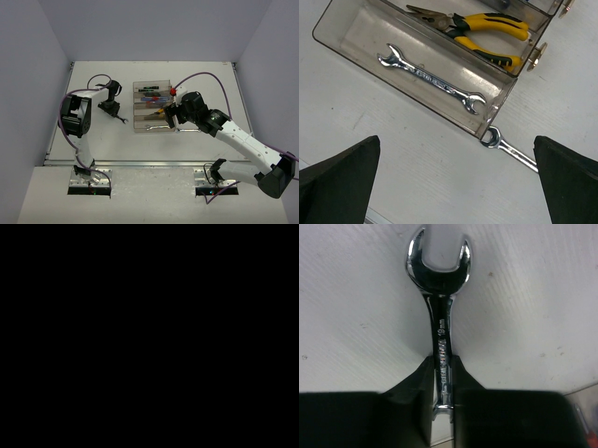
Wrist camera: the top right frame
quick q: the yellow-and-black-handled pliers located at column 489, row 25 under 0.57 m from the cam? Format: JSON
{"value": true}

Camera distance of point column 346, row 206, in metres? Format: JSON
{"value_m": 0.109}

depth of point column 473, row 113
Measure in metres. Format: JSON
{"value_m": 0.340}

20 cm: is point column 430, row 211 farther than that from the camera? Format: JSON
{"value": true}

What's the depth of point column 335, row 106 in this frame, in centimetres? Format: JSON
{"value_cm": 35.1}

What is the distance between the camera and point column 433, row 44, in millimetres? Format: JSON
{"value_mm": 344}

